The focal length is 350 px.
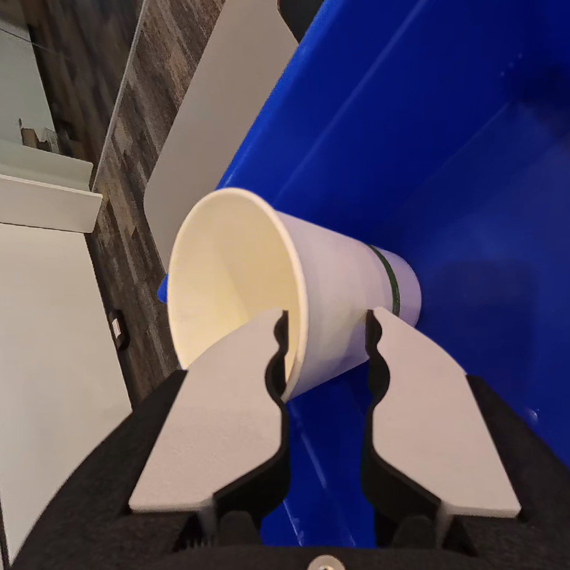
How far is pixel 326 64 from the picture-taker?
0.418 ft

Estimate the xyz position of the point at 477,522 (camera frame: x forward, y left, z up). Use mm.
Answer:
(51, -33, -41)

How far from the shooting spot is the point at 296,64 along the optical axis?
0.126m

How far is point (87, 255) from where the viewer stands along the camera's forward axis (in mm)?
3073

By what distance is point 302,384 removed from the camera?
0.412 feet

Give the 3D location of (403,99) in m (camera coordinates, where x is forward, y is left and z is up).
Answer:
(0.147, -0.049, 0.073)

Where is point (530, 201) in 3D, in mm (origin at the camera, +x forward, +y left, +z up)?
(155, -115, 38)

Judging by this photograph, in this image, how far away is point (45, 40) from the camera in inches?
165.68

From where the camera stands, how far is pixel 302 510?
16.1 centimetres

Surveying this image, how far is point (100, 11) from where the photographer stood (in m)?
2.959

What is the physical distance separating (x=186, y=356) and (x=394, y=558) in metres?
0.145

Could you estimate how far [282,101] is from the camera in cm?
13.3

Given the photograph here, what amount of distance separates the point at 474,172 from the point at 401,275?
0.064 metres

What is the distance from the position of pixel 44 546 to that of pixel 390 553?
0.055m

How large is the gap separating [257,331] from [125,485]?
5.6cm

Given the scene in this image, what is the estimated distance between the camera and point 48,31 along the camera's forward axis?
4.113m
